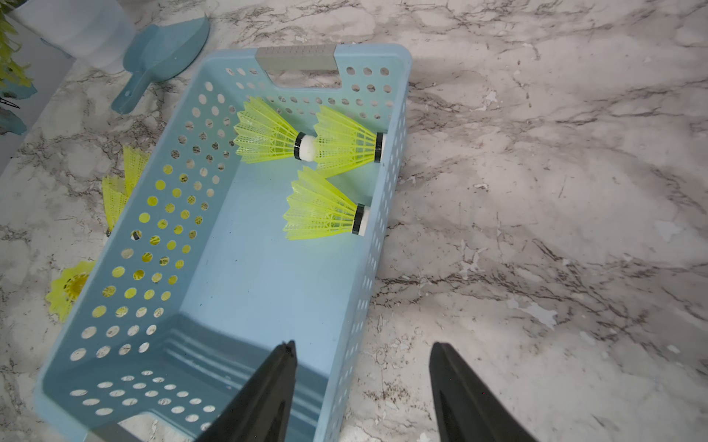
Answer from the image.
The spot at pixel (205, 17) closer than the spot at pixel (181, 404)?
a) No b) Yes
a
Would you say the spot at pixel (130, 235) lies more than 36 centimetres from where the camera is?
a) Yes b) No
b
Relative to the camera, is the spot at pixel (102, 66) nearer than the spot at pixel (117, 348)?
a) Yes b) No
b
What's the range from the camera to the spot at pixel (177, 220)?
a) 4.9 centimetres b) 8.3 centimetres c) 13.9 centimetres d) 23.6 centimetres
d
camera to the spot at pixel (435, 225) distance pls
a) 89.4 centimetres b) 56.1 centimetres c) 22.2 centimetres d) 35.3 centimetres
c
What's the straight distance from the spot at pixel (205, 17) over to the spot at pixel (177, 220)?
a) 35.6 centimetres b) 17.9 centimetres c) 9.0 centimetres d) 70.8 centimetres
a
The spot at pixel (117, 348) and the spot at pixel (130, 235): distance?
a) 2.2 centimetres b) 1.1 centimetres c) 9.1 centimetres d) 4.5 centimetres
c
